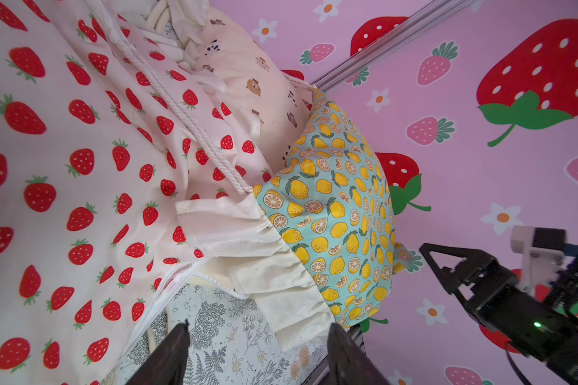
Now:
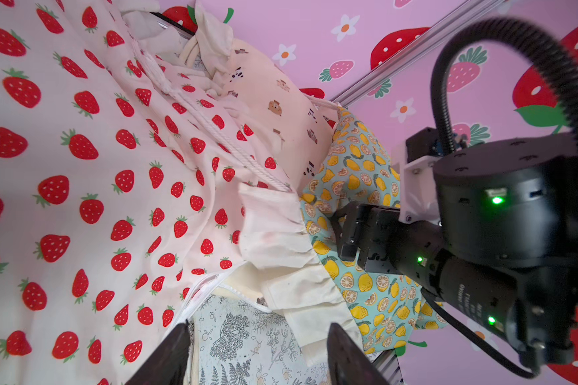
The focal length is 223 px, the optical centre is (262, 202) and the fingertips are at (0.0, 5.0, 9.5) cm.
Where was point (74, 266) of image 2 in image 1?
[21, 262]
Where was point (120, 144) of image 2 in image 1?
[75, 118]
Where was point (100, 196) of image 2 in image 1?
[50, 180]
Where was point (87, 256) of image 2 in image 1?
[37, 250]
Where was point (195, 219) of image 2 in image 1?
[166, 206]
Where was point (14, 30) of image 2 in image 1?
out of view
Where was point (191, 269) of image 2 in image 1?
[163, 258]
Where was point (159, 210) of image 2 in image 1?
[126, 196]
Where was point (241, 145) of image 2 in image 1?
[216, 126]
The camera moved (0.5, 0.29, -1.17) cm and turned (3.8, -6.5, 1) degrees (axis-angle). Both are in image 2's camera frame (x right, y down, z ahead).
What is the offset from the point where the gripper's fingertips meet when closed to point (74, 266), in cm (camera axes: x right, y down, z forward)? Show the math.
Same point in image 1: (21, 262)
Lens distortion: small
Without the rotation = (21, 262) rotated by (-3.8, 6.5, -1) degrees = (67, 275)
Shift in y = 275 - 266 = 9 px, too small to triangulate
Depth: about 15.6 cm
Right of the camera: about -13.2 cm
Down from the camera: about 4.1 cm
From the fingertips = (right, down, depth) - fingertips = (-13.2, 4.1, 15.6) - (0.0, 5.0, 9.5) = (-13.2, -0.9, 6.1) cm
Is that point where the fingertips would close? no
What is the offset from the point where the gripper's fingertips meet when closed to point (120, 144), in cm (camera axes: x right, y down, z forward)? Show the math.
Same point in image 1: (75, 118)
Lens distortion: small
Without the rotation = (75, 118) rotated by (-3.8, 6.5, -1) degrees = (117, 143)
Shift in x = 117 - 120 = -3 px, too small to triangulate
Depth: about 17.6 cm
Right of the camera: about -11.2 cm
Down from the camera: about -4.3 cm
From the fingertips = (right, down, depth) - fingertips = (-11.2, -4.3, 17.6) - (0.0, 5.0, 9.5) = (-11.2, -9.3, 8.1) cm
Is that point where the fingertips would close? no
